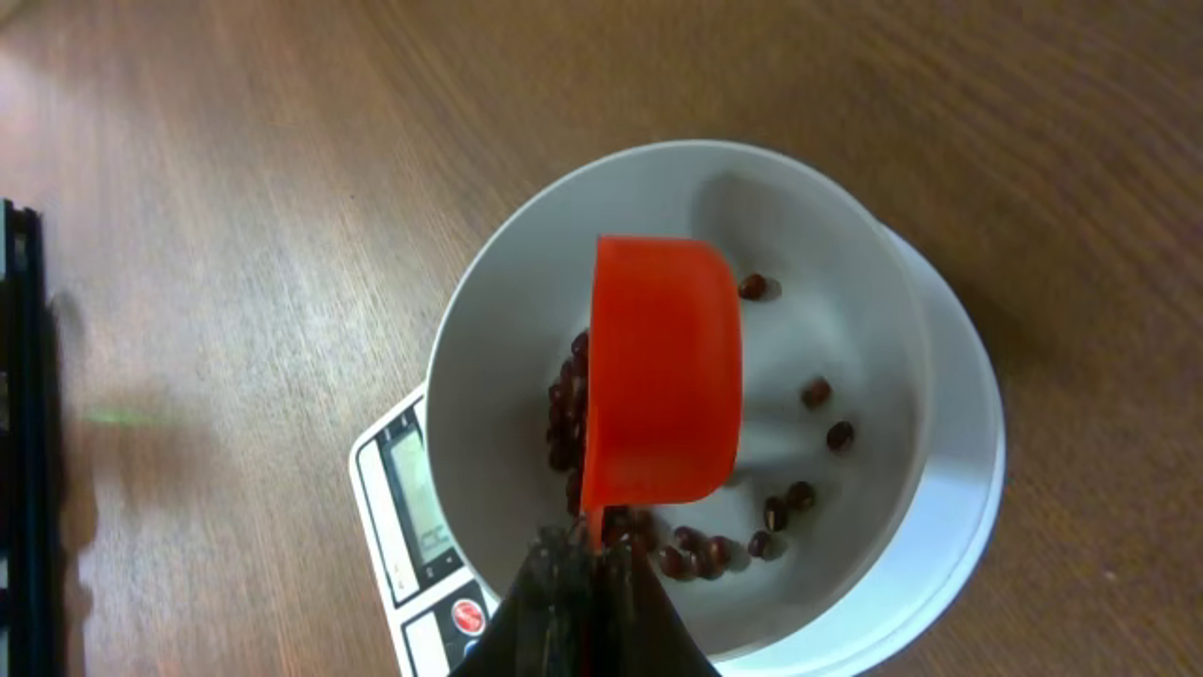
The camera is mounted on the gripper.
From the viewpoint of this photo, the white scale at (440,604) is 219 mm away.
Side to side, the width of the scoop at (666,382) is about 27 mm.
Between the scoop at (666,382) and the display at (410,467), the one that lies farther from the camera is the display.
